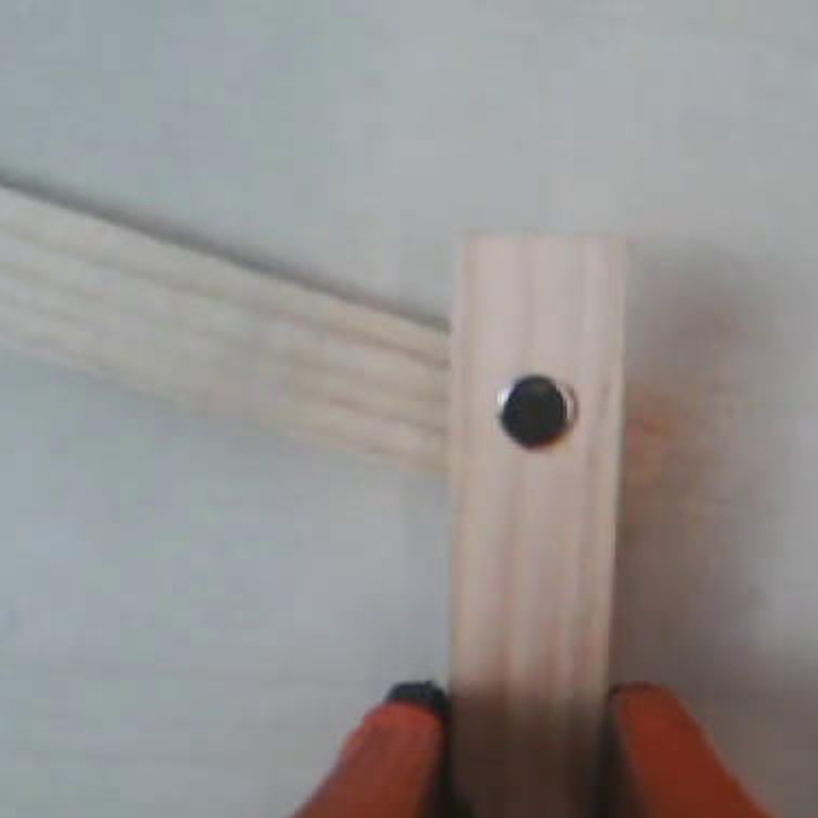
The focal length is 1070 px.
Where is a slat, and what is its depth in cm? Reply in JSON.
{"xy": [542, 304], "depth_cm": 10.1}
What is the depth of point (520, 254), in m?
0.10
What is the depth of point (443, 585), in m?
0.13
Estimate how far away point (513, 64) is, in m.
0.13
